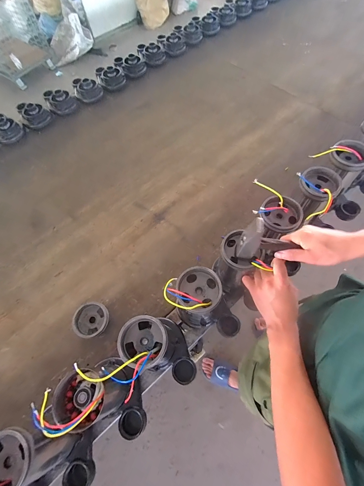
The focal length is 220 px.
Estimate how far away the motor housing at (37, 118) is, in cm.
97.2
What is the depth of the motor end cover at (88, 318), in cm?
59.7
